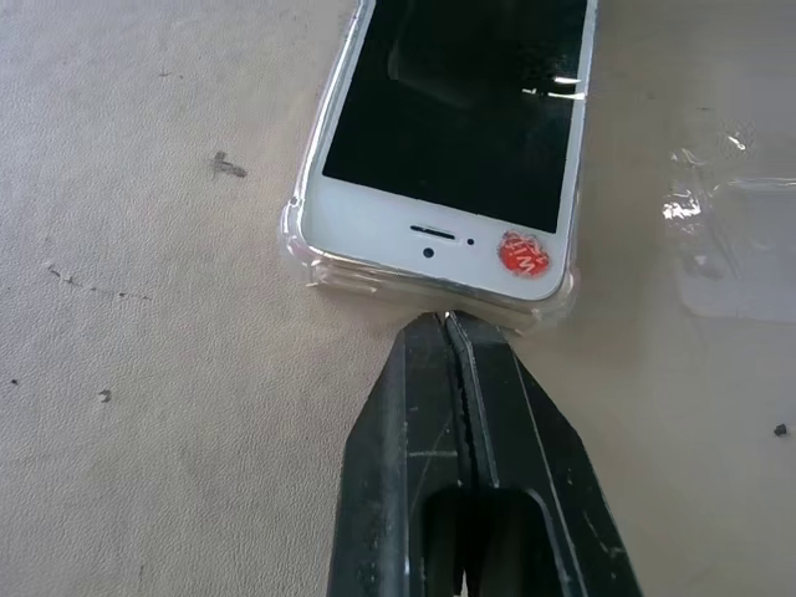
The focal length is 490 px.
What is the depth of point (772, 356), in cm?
11.5
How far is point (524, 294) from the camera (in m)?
0.10
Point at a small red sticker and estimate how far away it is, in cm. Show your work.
Pixel: (525, 255)
Endpoints: (500, 244), (547, 267)
Size in the image = √((547 − 500)² + (267 − 244)²) = 52 px
Physical size ≈ 1.1 cm
Distance from the camera = focal length × physical size / size in the image = 490 × 1.1 / 52 = 10.4 cm
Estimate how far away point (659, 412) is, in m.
0.10
